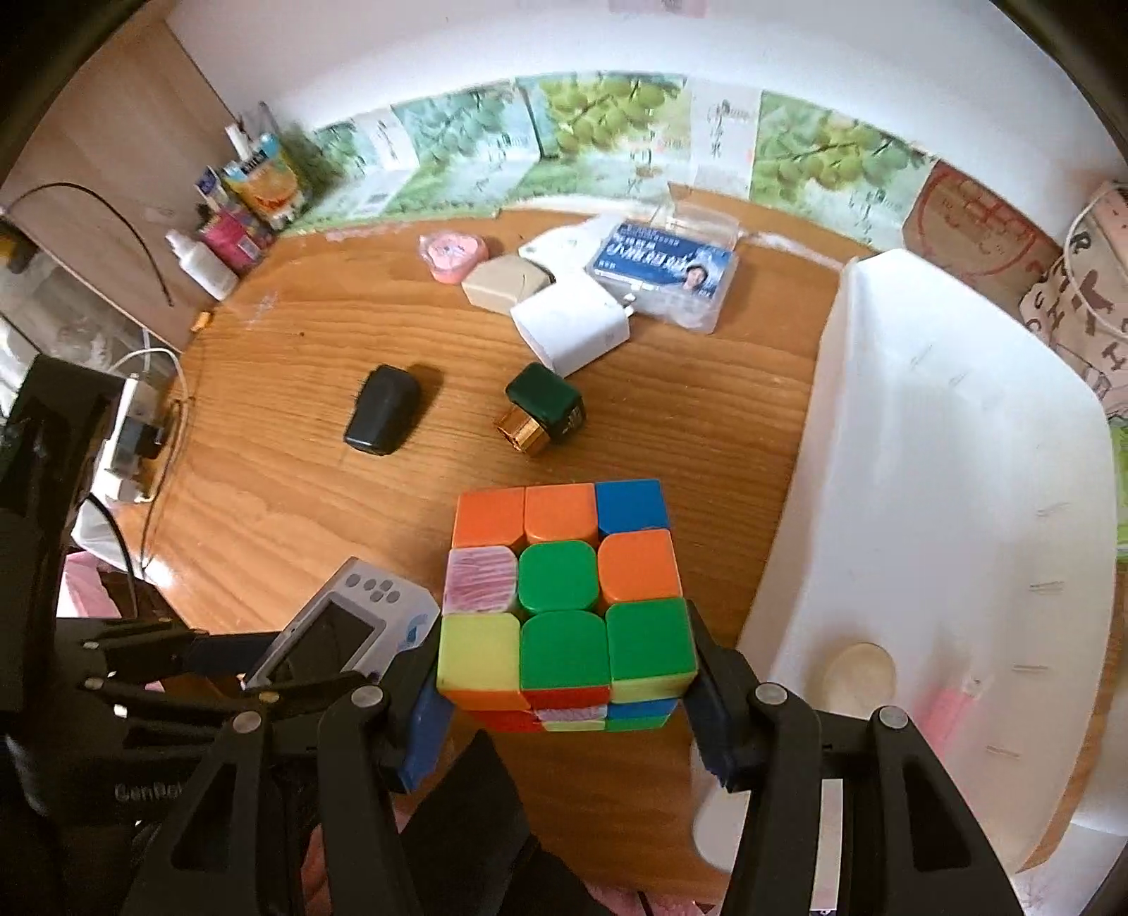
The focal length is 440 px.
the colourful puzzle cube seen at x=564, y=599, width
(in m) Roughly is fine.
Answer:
About 0.02 m
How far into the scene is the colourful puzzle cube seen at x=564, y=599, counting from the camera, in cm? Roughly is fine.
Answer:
About 9 cm
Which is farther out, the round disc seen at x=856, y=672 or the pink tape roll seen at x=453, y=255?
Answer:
The pink tape roll
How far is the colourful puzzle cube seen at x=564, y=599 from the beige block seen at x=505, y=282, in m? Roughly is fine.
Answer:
About 0.25 m
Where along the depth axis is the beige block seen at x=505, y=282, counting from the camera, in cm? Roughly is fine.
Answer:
About 27 cm
